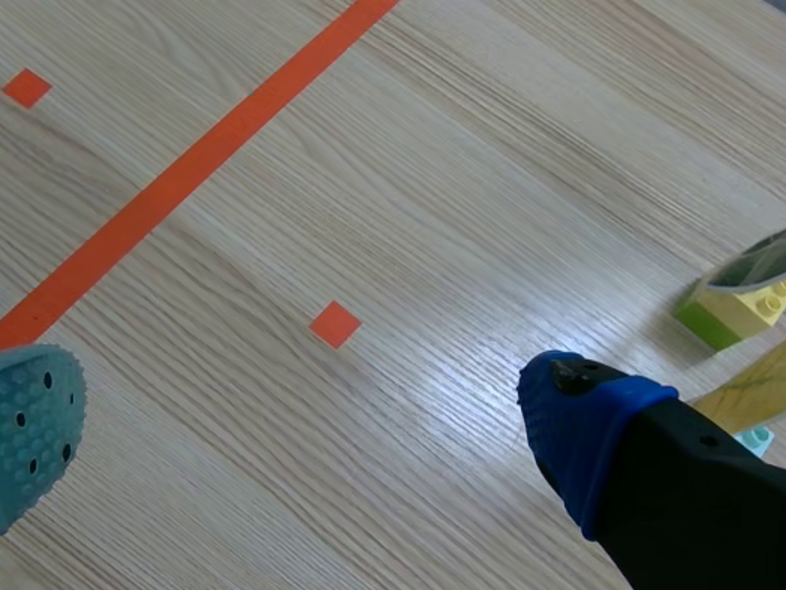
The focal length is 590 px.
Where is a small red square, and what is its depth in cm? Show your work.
Position in the image: (336, 322)
Edges: (322, 338), (348, 311)
Size in the image = sqrt((348 - 322)**2 + (338 - 311)**2) = 37 px
True size ~ 2.0 cm
Depth = focal length * true size / size in the image = 590 * 2.0 / 37 = 31.9 cm
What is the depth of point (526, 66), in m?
0.389
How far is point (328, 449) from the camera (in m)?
0.290
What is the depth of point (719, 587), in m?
0.070
